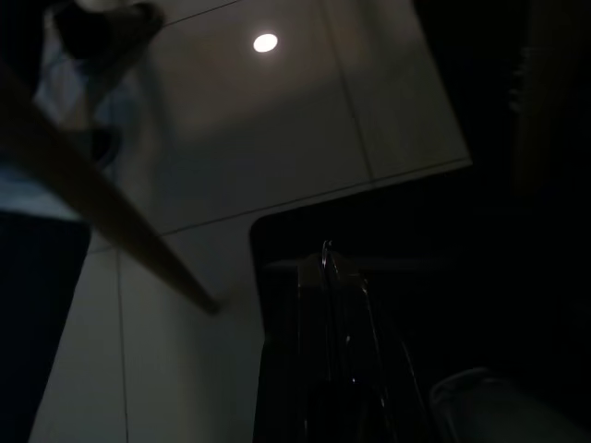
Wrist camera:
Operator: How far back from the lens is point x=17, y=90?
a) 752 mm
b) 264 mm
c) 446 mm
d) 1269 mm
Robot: b) 264 mm
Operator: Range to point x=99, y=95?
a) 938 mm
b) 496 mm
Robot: a) 938 mm
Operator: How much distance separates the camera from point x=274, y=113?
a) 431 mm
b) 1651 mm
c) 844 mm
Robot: c) 844 mm
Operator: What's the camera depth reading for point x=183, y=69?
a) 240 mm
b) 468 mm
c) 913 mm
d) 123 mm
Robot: c) 913 mm
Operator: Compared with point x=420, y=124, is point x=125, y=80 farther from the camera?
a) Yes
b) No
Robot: a) Yes
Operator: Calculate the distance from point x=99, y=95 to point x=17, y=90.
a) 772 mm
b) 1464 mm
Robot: a) 772 mm
